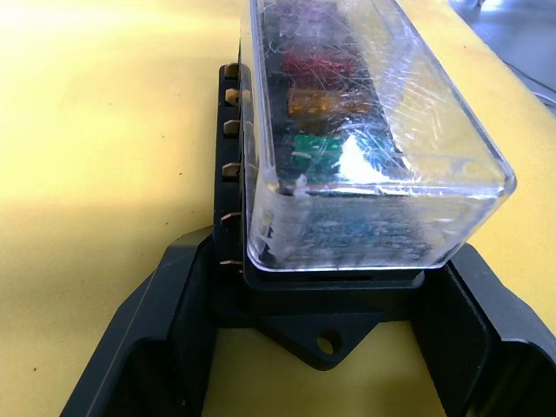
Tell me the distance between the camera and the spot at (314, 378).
0.081m
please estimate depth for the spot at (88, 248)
0.096m
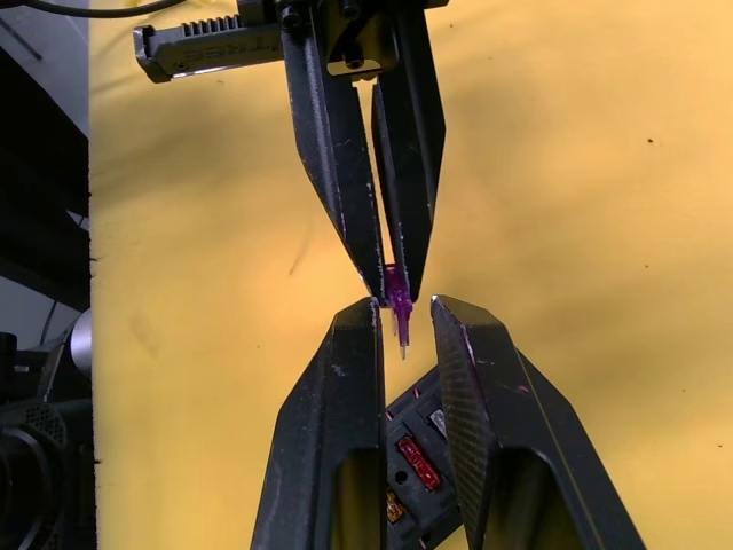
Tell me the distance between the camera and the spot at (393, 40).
0.110m
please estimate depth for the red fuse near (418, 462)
0.155m
